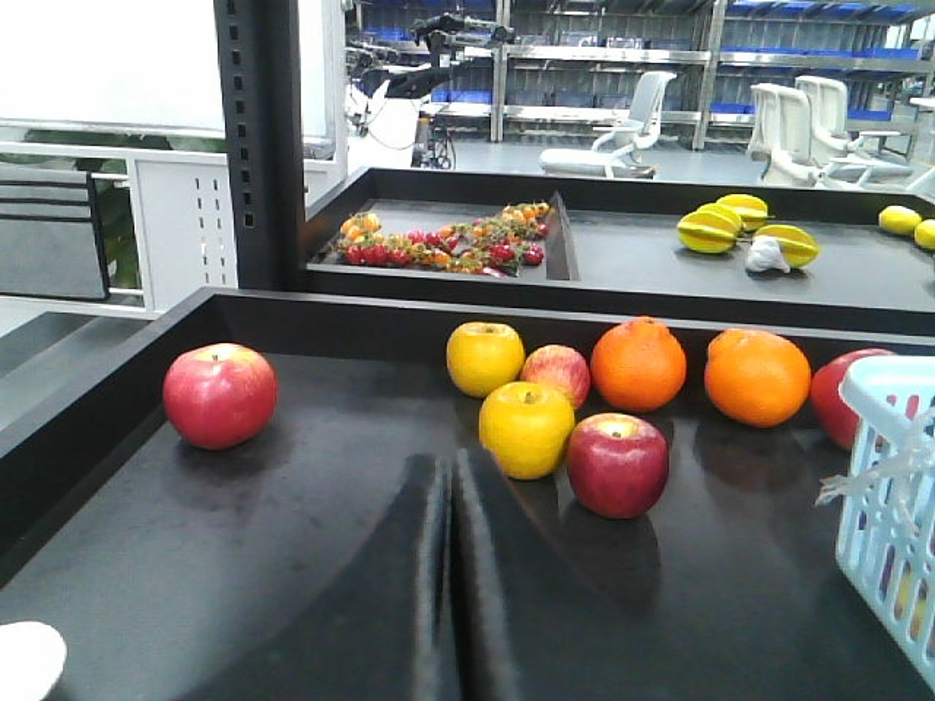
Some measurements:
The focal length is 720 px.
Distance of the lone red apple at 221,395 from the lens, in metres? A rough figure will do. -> 0.61
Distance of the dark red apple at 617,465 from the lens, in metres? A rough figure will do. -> 0.55
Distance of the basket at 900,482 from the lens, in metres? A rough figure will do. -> 0.43
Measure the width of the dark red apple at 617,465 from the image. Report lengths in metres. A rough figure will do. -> 0.08
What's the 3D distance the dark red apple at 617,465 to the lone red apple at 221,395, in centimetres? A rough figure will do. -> 33
